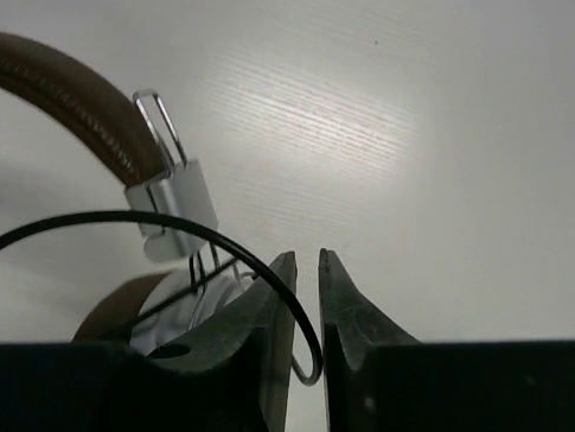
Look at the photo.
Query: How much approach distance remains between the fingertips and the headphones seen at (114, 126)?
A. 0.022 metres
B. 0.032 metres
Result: B
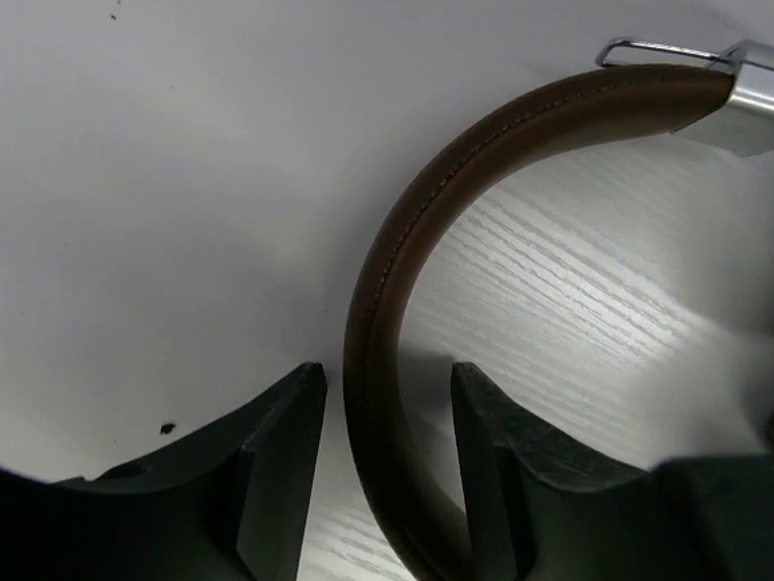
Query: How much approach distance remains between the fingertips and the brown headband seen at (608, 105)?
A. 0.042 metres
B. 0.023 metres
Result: B
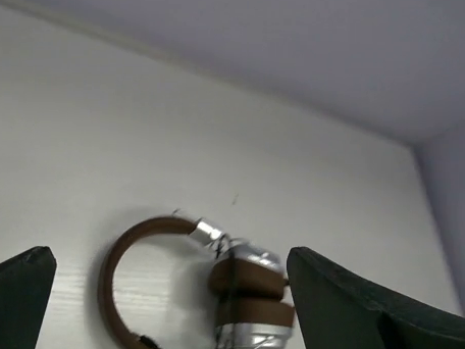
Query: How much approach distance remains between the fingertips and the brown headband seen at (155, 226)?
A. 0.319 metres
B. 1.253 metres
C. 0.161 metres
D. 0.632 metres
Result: C
